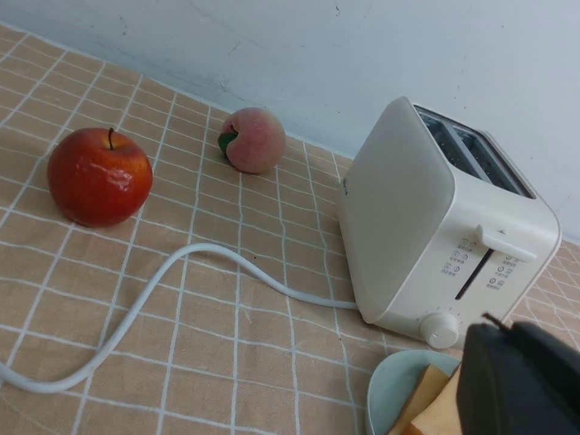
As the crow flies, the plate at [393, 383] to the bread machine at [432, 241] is 12 centimeters.
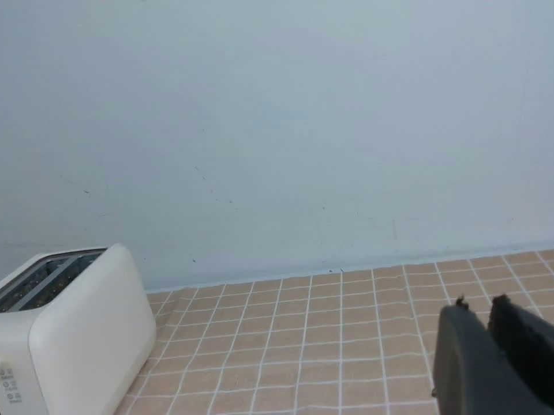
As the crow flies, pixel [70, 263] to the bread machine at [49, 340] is 15 centimeters.
